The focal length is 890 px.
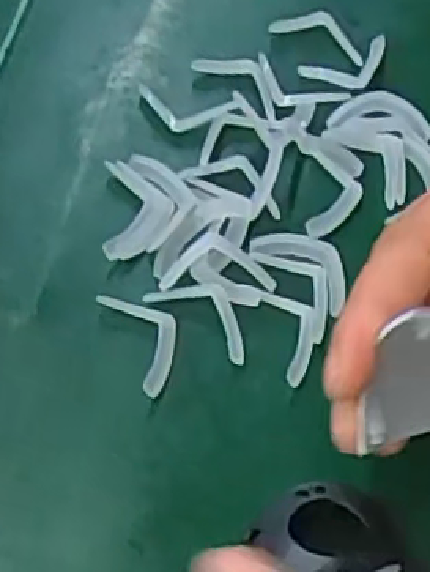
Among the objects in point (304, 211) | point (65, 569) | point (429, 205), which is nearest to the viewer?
point (429, 205)

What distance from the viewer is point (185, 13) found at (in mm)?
433

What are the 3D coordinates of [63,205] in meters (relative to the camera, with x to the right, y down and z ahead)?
(-0.064, -0.033, 0.378)

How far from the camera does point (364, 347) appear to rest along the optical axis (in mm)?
251

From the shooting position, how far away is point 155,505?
12.37 inches

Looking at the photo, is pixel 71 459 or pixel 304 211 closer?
pixel 71 459

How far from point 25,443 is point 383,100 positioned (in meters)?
0.22

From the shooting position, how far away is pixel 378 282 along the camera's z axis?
255 mm

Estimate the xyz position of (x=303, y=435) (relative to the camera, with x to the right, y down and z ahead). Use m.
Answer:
(0.033, 0.056, 0.329)

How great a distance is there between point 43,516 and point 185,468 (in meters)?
0.05

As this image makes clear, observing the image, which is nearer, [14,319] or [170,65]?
[14,319]

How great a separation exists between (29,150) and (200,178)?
0.251ft

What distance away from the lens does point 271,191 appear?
1.255ft

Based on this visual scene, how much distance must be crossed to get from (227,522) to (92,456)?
55 mm

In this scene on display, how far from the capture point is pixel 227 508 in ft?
1.03

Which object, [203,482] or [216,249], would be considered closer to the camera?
[203,482]

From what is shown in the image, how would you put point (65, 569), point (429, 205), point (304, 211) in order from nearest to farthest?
point (429, 205) < point (65, 569) < point (304, 211)

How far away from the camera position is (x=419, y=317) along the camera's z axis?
0.24 meters

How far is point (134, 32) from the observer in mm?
425

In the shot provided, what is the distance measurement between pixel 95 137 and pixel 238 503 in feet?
0.57

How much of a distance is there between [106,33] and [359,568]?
0.895 ft

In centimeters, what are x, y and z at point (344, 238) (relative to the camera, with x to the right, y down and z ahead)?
(5.4, -1.9, 37.4)

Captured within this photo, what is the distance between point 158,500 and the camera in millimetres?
315
